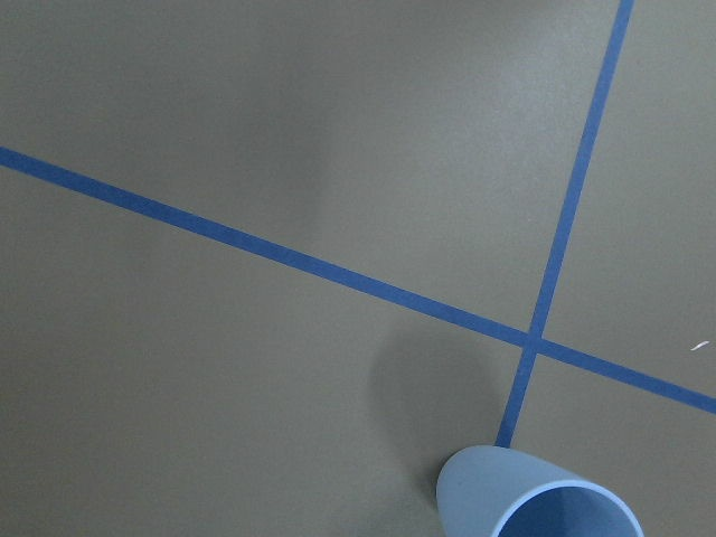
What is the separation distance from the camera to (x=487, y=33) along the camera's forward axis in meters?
0.34

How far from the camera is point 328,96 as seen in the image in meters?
0.32

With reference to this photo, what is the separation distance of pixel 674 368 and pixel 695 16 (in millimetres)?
251

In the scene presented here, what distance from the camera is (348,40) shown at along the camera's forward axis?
1.071 feet

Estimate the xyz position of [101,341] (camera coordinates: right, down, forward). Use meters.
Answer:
(-0.145, 0.040, 0.293)

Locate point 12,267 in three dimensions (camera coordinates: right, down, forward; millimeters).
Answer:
(-192, -2, 288)

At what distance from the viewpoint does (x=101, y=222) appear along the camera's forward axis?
0.974 ft

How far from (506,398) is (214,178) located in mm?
226

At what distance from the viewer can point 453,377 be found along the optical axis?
326 mm

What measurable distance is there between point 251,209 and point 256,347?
0.08 meters

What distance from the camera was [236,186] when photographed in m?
0.31

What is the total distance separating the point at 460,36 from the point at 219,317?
0.23 m

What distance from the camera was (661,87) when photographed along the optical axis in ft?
1.19

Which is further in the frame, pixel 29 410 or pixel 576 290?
pixel 576 290

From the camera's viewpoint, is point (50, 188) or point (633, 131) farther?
point (633, 131)

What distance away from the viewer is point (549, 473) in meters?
0.24

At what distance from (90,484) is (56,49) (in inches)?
9.75

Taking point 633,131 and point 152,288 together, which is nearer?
point 152,288

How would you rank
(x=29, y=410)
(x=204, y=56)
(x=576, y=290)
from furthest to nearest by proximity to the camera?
1. (x=576, y=290)
2. (x=204, y=56)
3. (x=29, y=410)

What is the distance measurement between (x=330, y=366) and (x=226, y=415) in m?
0.07

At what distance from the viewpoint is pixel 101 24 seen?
0.992 feet

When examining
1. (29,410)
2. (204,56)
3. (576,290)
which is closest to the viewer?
(29,410)

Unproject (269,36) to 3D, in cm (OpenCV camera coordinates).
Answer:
(-5.5, -14.4, 31.8)
